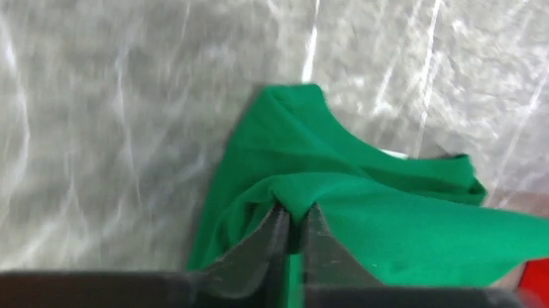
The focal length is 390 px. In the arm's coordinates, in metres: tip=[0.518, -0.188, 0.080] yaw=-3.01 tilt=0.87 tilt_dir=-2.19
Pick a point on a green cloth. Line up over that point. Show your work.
Green cloth: pixel (408, 215)
Where the gripper would land: (260, 187)
Gap right in the picture ≈ 0.069 m
Gap up in the picture ≈ -0.022 m
Picture right, in the arm's axes = (cos(yaw), sin(yaw)) = (cos(-3.01), sin(-3.01)) = (-0.991, -0.131)
Picture up, in the arm's axes = (-sin(yaw), cos(yaw)) = (0.131, -0.991)
Move = gap right × picture right + gap up × picture up = 0.069 × (-0.991, -0.131) + (-0.022) × (0.131, -0.991) = (-0.071, 0.013) m
Target = tip + move = (0.518, -0.188) + (-0.071, 0.013) = (0.447, -0.175) m
Distance to move = √((-0.071)² + 0.013²) = 0.072 m
Lined up to begin with (within 0.02 m)? 0.072 ≥ 0.02, so no
